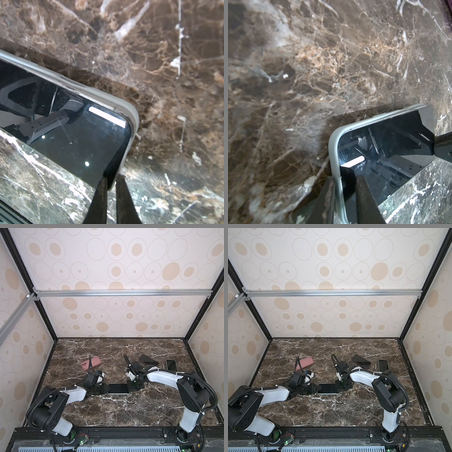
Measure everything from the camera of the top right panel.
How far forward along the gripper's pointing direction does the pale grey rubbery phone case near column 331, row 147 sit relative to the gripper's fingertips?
9 mm

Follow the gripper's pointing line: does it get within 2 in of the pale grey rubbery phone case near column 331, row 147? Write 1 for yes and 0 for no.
1

